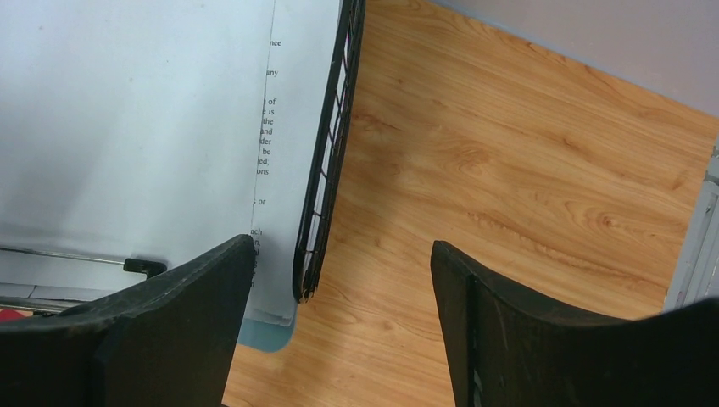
The range from the camera to the surface at [328, 136] is 144 millimetres.
The range from the camera to the surface at [222, 281] is 115 millimetres.
The range from the camera to the surface at [199, 218] is 148 millimetres.
